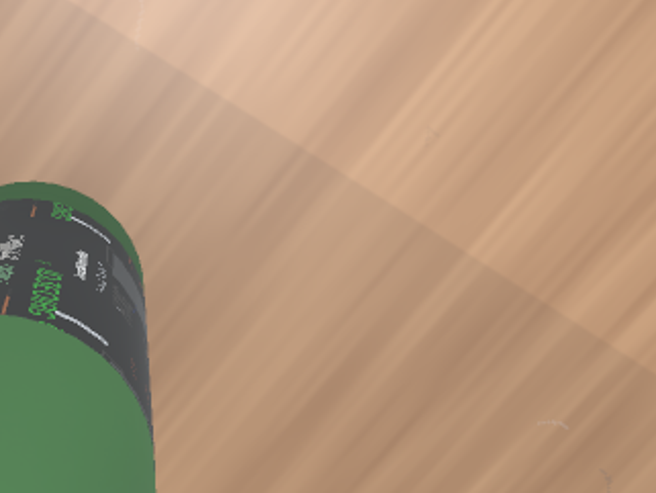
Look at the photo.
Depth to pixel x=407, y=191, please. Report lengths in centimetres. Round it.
Roughly 24 cm from the viewpoint.

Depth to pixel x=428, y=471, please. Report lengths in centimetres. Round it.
Roughly 25 cm from the viewpoint.

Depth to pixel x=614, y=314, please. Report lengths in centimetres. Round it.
Roughly 25 cm from the viewpoint.

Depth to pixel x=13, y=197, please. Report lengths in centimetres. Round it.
Roughly 21 cm from the viewpoint.

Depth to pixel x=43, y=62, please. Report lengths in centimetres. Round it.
Roughly 22 cm from the viewpoint.

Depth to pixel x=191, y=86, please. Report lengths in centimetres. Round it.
Roughly 22 cm from the viewpoint.

